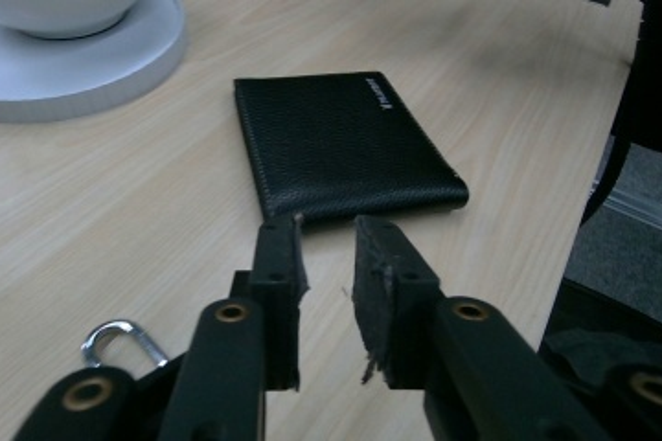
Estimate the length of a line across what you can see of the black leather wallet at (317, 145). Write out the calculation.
True span ~ 9.7 cm
Edges: (250, 152), (427, 136)
Span in the image = sqrt((427 - 250)**2 + (152 - 136)**2) = 178 px
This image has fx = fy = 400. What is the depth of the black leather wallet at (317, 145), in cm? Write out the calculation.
Depth = focal length * true span / span in the image = 400 * 9.7 / 178 = 21.8 cm
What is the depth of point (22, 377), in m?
0.14
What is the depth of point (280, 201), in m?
0.18
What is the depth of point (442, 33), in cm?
32.8
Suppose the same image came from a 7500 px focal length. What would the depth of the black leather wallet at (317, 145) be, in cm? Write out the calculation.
Depth = focal length * true span / span in the image = 7500 * 9.7 / 178 = 408.7 cm
